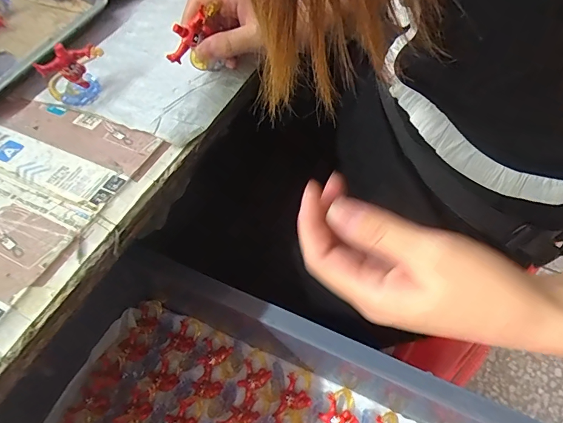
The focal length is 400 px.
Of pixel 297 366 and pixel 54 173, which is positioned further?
pixel 297 366

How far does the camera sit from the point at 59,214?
286 mm

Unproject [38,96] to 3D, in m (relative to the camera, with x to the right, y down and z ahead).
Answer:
(-0.225, -0.106, 0.367)

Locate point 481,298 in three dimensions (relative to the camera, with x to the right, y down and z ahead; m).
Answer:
(0.087, 0.038, 0.172)

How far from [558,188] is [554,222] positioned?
80 millimetres

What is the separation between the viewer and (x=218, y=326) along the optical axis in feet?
1.61

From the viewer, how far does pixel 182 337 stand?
0.48m

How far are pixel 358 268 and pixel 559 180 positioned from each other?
0.18 m

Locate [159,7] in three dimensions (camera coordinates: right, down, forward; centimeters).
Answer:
(-13.7, -22.9, 44.5)

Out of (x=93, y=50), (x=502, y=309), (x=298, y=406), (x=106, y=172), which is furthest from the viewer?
(x=298, y=406)

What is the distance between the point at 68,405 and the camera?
0.44 m

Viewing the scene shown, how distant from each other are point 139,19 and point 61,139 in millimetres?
180

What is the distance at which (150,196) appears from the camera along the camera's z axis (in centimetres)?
30.2

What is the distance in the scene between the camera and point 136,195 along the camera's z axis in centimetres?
29.7

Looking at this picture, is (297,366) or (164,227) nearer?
(164,227)

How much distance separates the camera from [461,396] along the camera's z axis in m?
0.34

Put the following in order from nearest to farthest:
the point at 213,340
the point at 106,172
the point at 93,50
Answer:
the point at 106,172
the point at 93,50
the point at 213,340

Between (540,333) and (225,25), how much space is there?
0.33 m

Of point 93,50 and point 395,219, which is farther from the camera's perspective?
point 93,50

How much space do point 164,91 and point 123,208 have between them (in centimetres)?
12.5

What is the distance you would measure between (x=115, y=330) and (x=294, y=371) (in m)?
0.22

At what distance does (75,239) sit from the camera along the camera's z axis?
27.2cm

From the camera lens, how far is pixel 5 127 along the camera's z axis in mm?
356
